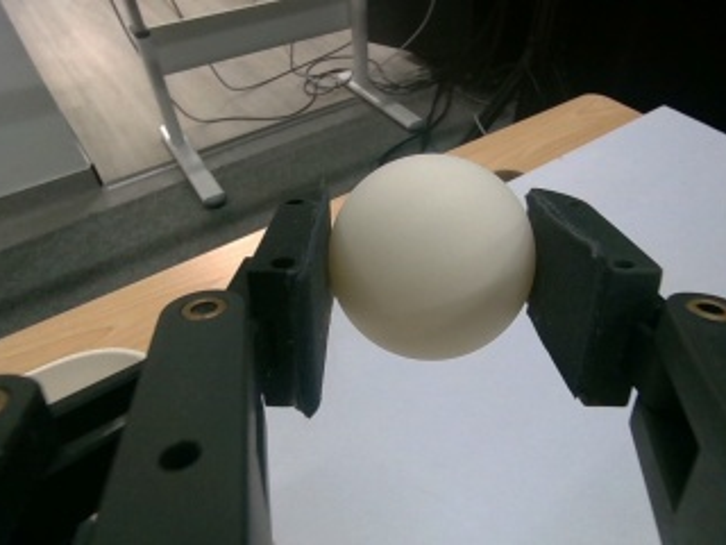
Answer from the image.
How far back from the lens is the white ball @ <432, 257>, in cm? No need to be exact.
10 cm
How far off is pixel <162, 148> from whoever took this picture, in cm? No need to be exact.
186 cm
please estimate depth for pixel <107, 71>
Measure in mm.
2347 mm
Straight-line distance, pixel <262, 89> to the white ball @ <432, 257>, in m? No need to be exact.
2.27 m
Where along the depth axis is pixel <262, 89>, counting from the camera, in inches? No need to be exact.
86 in
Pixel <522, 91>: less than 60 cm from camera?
no
